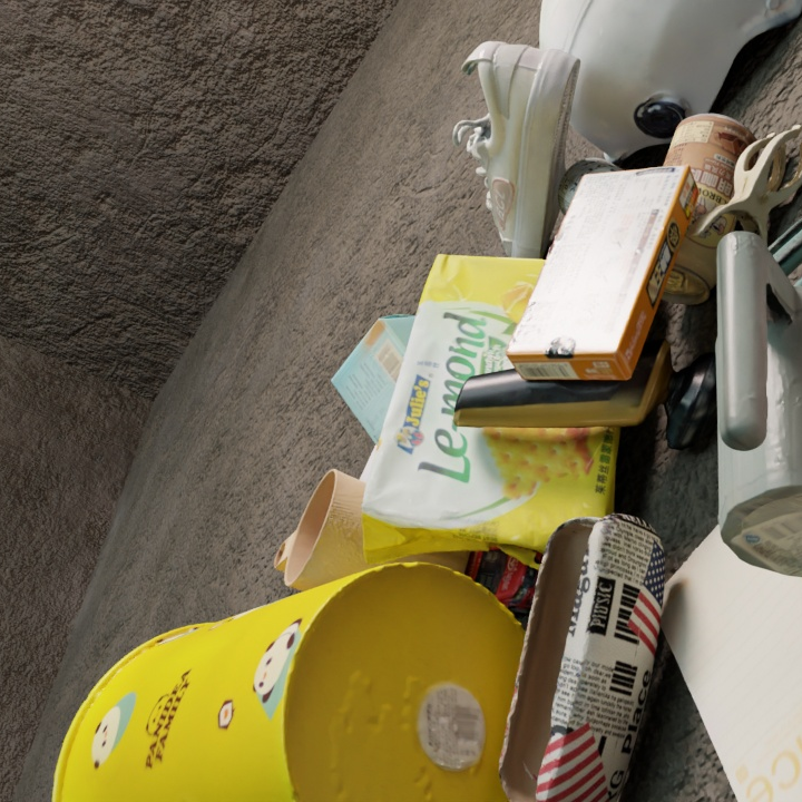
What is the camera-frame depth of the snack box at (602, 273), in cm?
61.4
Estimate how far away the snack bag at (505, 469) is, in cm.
68.9
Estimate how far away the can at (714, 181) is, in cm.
67.6
